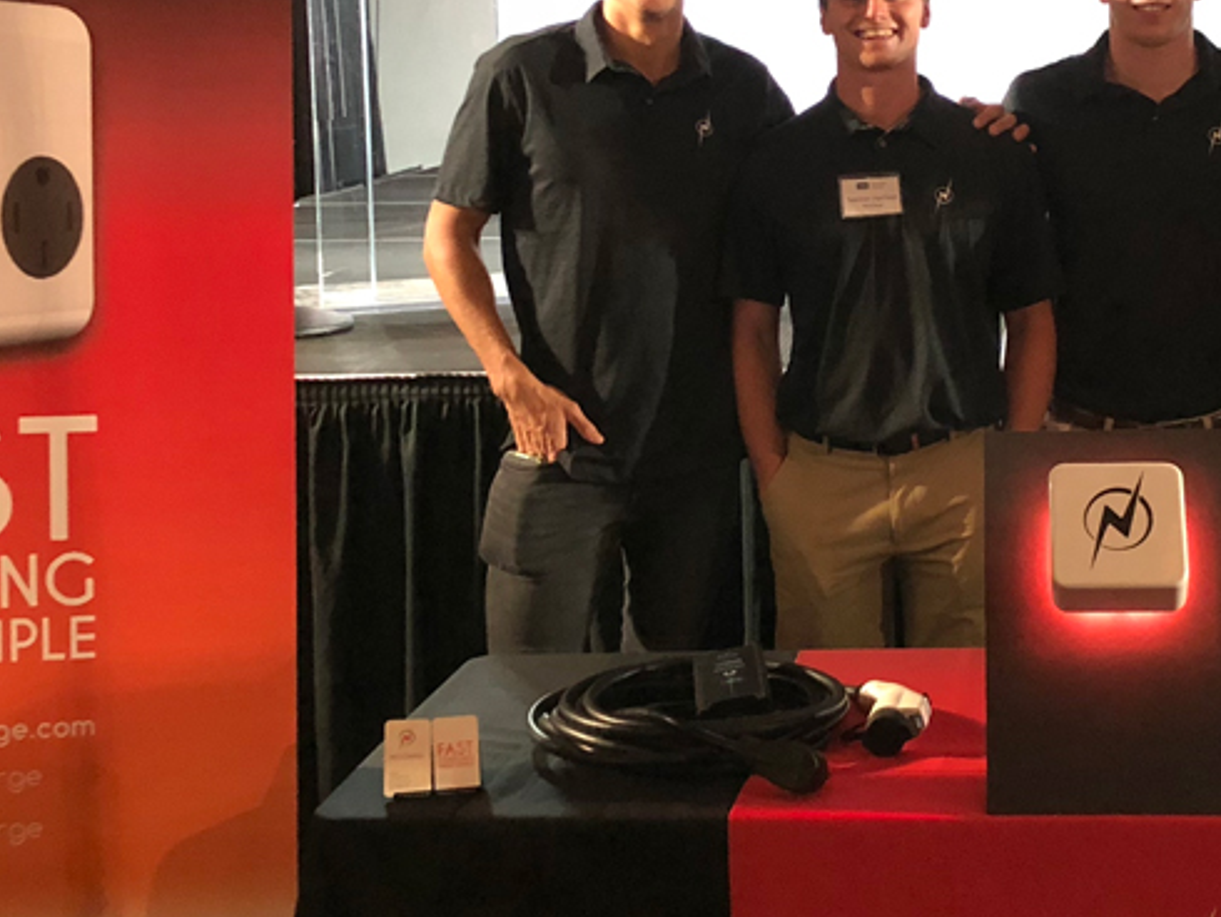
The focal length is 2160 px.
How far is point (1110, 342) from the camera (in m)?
3.095
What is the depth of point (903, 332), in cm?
301.9
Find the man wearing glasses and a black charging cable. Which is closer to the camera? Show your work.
Man wearing glasses: at (611, 290), depth ≈ 306.4 cm
Black charging cable: at (691, 736), depth ≈ 193.4 cm
Comparison: 193.4 < 306.4
Closer: black charging cable
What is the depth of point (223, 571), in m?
2.358
